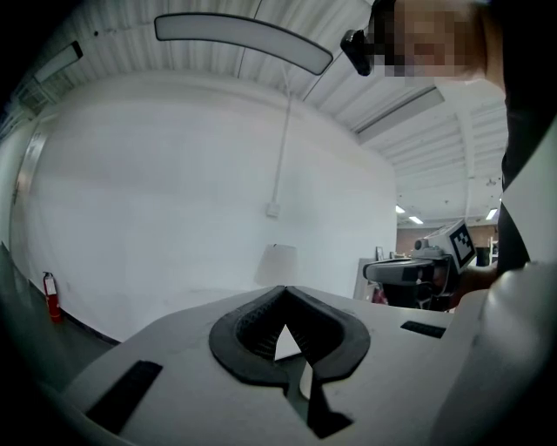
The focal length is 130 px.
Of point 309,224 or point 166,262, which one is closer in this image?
point 166,262

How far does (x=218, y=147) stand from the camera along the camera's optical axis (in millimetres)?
803

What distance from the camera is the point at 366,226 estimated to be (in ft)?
4.384

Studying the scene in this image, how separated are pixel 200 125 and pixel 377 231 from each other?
208.1 cm

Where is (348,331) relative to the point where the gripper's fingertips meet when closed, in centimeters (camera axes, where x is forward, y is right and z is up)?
(-6.7, 2.1, 0.7)

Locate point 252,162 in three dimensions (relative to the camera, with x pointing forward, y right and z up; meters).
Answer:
(0.892, -0.202, 0.434)

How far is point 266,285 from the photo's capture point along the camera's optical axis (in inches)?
19.50

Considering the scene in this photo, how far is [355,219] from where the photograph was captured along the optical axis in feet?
4.139

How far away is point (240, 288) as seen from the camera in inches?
31.43

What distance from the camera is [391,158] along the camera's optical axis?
1.763 metres

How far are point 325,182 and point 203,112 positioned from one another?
1177 millimetres

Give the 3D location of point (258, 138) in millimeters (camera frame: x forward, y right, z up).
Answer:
(918, -177, 659)

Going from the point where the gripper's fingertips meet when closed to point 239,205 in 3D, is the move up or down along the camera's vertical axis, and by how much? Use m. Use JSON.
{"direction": "up", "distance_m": 0.168}

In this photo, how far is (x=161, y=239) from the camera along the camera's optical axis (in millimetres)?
639

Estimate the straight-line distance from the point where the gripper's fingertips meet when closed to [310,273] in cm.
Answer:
99.4

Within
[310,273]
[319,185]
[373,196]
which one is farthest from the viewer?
[373,196]

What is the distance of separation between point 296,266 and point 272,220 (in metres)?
0.442

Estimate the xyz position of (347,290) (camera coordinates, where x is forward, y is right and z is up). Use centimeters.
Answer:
(116.7, 67.7, -69.0)

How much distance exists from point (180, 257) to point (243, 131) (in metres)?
0.992

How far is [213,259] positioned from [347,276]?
1.198m

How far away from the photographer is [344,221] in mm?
1190

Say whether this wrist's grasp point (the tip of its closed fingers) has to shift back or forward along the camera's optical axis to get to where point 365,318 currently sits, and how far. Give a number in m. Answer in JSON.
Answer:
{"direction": "back", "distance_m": 0.060}

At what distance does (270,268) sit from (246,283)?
1.357ft

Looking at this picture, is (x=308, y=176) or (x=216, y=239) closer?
(x=216, y=239)

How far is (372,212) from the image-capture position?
140.5cm

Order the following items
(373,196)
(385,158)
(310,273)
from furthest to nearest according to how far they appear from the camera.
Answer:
1. (385,158)
2. (373,196)
3. (310,273)

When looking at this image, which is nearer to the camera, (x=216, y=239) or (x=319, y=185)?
(x=216, y=239)
